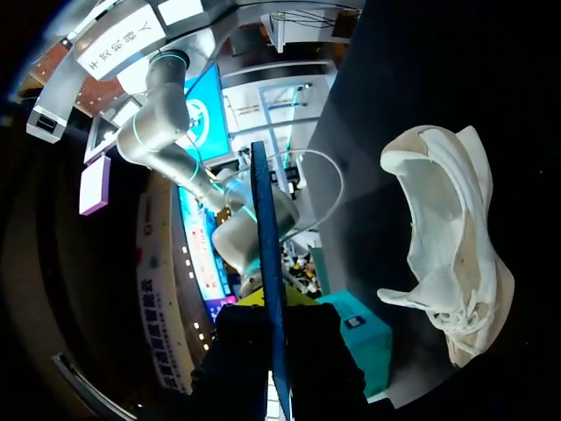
1. What distance is the point at [274, 93] from the camera at (inches)? No need to be exact.
Approx. 98 inches
2. Camera-to-point at [358, 338] range (inches)? No need to be exact.
Approx. 14 inches
3. Of the two, the point at [324, 111] and the point at [170, 136], which is closest to the camera?
The point at [170, 136]
4. Looking at this photo, what's the depth of the point at [406, 290] (inches)? No need to be exact.
Approx. 11 inches
5. Figure out whether the point at [262, 129] or the point at [275, 82] is nearer the camera.
The point at [262, 129]
